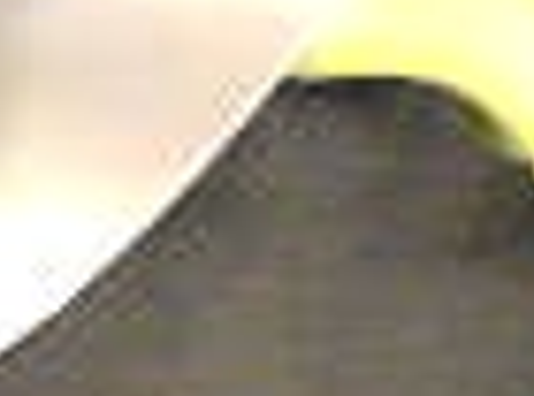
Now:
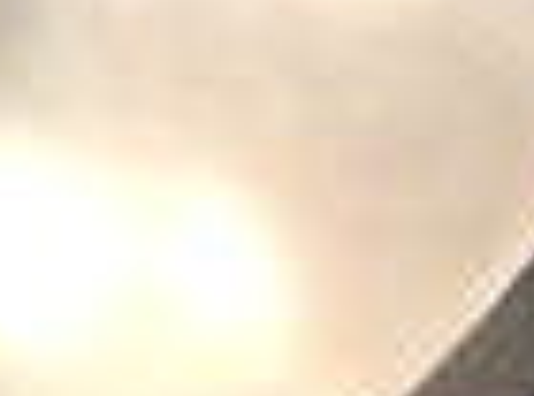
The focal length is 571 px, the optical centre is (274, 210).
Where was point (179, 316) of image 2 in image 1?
out of view
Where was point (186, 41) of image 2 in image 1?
out of view
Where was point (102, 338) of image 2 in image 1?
out of view
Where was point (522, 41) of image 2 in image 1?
out of view
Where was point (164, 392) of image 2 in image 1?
out of view
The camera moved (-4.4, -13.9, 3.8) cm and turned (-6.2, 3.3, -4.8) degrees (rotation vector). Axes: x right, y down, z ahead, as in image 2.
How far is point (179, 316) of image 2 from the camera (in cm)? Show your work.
In image 1: out of view, so can't triangulate
Estimated depth ≈ 11.0 cm
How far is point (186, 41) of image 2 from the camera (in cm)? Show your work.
In image 1: out of view, so can't triangulate
Estimated depth ≈ 8.1 cm
